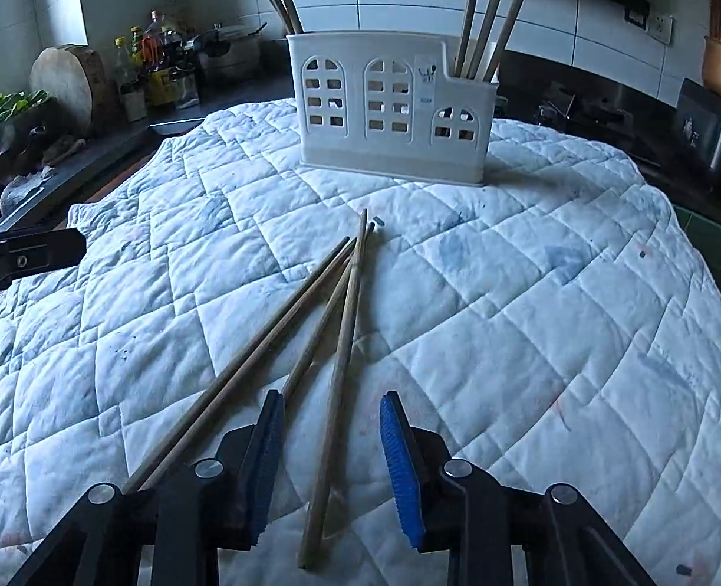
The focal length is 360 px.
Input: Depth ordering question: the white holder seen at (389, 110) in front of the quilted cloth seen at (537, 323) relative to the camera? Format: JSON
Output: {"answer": false}
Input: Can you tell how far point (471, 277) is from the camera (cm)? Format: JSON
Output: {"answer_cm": 23.7}
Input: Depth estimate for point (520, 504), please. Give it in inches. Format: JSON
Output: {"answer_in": 2.7}
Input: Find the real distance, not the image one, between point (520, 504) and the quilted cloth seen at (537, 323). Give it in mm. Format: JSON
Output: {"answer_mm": 161}
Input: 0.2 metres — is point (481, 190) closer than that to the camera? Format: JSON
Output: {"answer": false}
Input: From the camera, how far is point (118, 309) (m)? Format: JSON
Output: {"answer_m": 0.216}
